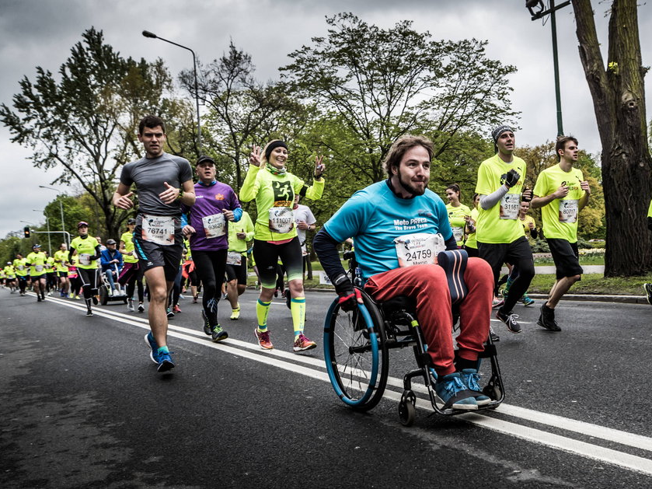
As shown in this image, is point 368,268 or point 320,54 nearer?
point 368,268

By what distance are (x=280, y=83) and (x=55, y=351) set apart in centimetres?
1924

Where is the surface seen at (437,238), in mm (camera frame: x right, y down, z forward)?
(690, -38, 3537)

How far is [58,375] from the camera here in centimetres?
540

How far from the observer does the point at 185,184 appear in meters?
5.61

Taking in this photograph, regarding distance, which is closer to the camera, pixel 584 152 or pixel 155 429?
pixel 155 429

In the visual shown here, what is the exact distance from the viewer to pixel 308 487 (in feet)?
7.98

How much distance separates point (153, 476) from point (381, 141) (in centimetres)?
2017

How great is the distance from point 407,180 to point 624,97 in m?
10.1

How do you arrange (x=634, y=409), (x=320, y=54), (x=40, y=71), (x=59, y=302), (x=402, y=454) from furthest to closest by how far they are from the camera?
(x=40, y=71), (x=320, y=54), (x=59, y=302), (x=634, y=409), (x=402, y=454)

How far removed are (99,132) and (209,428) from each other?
3242 centimetres

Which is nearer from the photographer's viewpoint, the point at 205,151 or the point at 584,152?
the point at 205,151

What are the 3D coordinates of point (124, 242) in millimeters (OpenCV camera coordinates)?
(-5584, -43, 16089)

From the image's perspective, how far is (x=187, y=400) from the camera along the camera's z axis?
13.4 ft

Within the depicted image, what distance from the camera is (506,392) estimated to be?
3706 millimetres

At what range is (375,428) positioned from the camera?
3.12 meters

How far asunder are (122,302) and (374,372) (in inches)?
607

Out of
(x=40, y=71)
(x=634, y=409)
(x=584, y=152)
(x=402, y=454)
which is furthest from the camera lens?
(x=584, y=152)

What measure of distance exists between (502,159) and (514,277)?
1.40 metres

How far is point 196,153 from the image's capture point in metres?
30.1

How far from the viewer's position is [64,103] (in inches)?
1227

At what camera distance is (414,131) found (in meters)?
23.1

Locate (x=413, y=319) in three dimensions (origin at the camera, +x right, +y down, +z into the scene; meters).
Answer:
(0.47, 0.40, 3.10)
